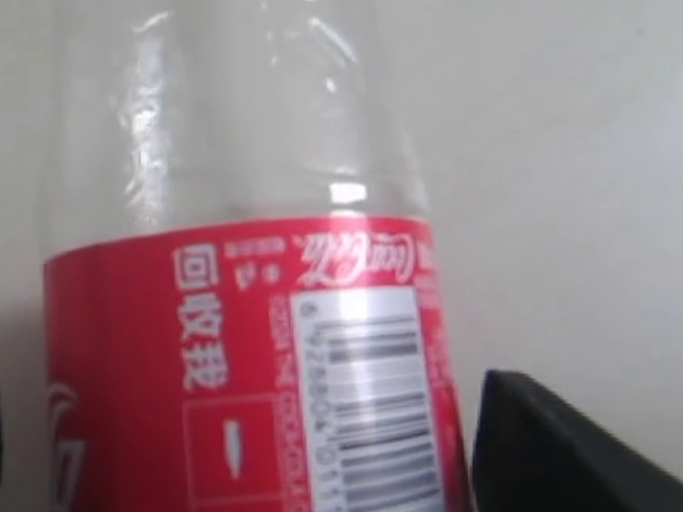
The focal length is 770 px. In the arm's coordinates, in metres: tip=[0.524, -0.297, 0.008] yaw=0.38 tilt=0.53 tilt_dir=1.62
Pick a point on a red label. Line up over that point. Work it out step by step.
Red label: pixel (245, 412)
Going straight down, the gripper lands at: (251, 424)
Gap right in the picture ≈ -0.007 m
Gap up in the picture ≈ 0.005 m
Picture right, in the arm's axes = (cos(yaw), sin(yaw)) = (cos(0.38), sin(0.38)) = (0.929, 0.371)
Picture up, in the arm's axes = (-sin(yaw), cos(yaw)) = (-0.371, 0.929)
Move = gap right × picture right + gap up × picture up = -0.007 × (0.929, 0.371) + 0.005 × (-0.371, 0.929) = (-0.008, 0.002) m
Goal = tip + move = (0.524, -0.297) + (-0.008, 0.002) = (0.516, -0.295) m
Length of the move = √((-0.008)² + 0.002²) = 0.008 m
Lined up already (within 0.02 m)? 0.008 < 0.02, so yes
